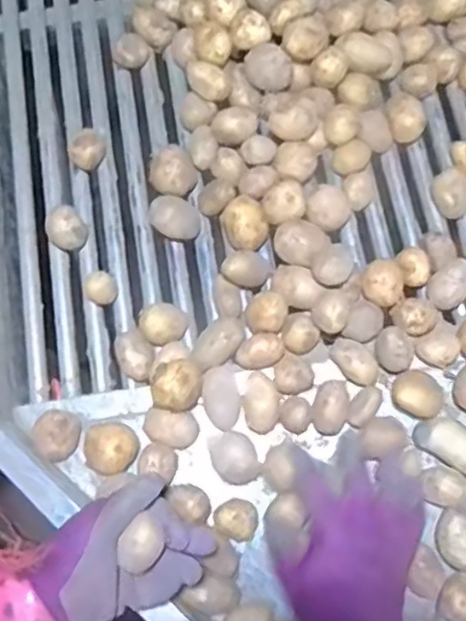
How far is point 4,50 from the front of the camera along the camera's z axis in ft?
2.352

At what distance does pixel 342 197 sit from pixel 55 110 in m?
0.351

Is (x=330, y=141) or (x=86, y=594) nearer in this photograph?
(x=86, y=594)

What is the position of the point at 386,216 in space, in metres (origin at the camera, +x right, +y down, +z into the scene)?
(0.167, -0.103, 0.654)

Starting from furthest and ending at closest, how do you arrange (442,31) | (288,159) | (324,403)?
(442,31), (288,159), (324,403)

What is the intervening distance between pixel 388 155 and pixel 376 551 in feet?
1.352

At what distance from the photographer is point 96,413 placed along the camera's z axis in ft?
1.950

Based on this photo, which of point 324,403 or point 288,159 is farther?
point 288,159

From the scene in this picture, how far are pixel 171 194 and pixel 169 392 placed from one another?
0.209m

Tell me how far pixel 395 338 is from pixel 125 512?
280 millimetres

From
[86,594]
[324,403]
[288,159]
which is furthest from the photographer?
[288,159]

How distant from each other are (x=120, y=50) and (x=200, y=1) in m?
0.106

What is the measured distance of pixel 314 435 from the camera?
600 millimetres

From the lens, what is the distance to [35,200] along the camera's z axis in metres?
0.669

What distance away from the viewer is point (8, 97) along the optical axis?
69.6 centimetres

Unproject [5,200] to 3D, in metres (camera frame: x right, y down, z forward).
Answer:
(-0.260, -0.125, 0.679)

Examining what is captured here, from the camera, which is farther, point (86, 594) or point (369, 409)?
point (369, 409)

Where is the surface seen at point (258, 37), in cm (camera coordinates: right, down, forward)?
(2.7, -29.4, 63.3)

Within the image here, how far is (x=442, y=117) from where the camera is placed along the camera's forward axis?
67.5 cm

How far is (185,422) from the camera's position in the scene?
575 millimetres

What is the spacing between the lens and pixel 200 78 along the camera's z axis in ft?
2.058

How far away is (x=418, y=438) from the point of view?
1.885 feet

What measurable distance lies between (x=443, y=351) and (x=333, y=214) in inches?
6.73
